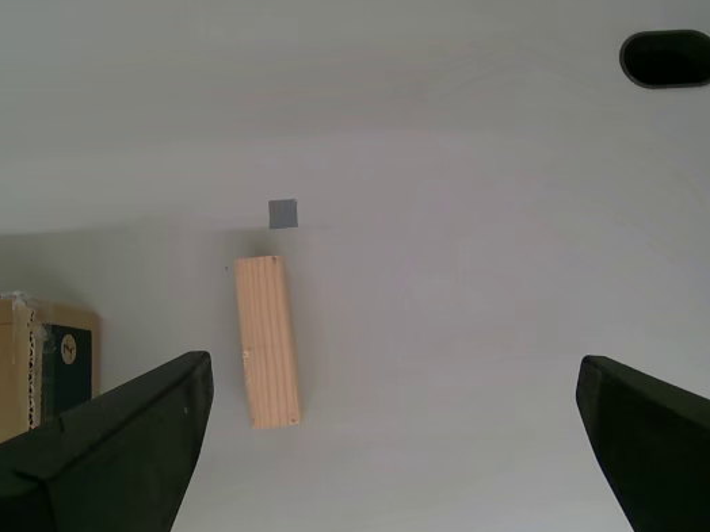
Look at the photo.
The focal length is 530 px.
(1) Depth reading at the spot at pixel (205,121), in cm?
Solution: Its depth is about 47.2cm.
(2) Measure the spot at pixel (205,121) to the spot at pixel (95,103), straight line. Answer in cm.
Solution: Just about 10.0cm.
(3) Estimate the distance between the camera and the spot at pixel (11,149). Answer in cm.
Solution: The depth is 45.8cm.
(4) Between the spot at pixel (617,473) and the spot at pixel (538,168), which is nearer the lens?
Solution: The spot at pixel (617,473) is nearer the lens.
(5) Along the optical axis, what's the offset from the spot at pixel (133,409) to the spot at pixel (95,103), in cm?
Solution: Around 39.4cm, I think.
